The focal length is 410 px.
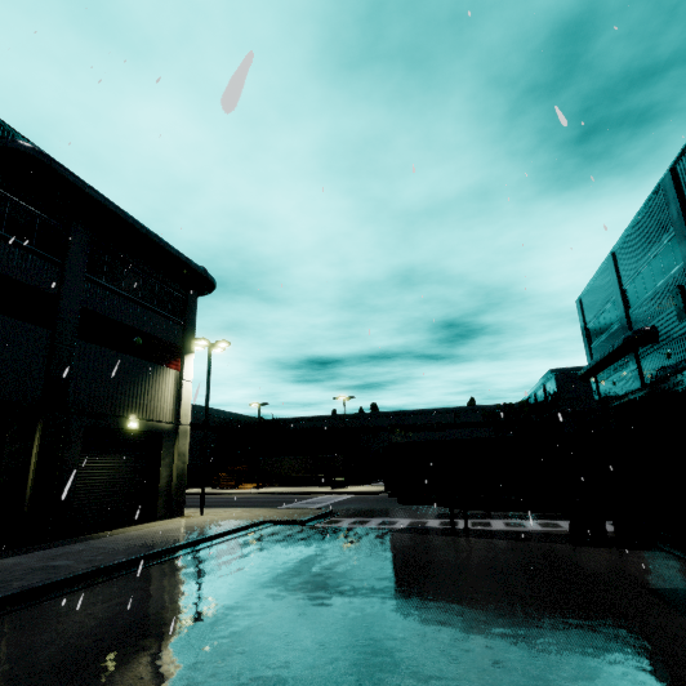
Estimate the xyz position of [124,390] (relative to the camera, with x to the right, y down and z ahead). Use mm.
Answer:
(-10426, 2277, 19164)

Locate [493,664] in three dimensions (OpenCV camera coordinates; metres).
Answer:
(2.08, 4.51, 5.72)

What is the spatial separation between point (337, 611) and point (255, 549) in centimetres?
699

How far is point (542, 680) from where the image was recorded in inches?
209

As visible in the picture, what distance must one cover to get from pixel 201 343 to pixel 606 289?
26.8 metres

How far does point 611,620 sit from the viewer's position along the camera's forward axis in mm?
7247

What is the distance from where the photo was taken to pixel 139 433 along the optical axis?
20.3m

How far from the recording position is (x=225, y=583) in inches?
391

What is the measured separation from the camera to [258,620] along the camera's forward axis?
746 cm

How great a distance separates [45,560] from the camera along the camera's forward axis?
11673mm

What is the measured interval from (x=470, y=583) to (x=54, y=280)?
18063mm

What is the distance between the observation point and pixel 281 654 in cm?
610

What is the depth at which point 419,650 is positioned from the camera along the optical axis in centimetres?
618

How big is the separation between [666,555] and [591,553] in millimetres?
1941

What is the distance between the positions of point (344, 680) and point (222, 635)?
262 cm

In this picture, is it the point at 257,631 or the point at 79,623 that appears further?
the point at 79,623

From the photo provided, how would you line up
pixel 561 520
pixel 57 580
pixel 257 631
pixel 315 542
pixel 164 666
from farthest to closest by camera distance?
pixel 561 520, pixel 315 542, pixel 57 580, pixel 257 631, pixel 164 666

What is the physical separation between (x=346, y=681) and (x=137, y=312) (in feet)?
64.0

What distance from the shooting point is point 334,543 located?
14.8 meters

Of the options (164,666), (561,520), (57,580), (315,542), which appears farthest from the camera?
(561,520)

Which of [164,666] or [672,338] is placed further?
[672,338]

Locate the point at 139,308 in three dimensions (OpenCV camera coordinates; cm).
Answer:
(-1046, -170, 2082)

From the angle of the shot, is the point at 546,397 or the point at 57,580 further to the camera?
the point at 546,397
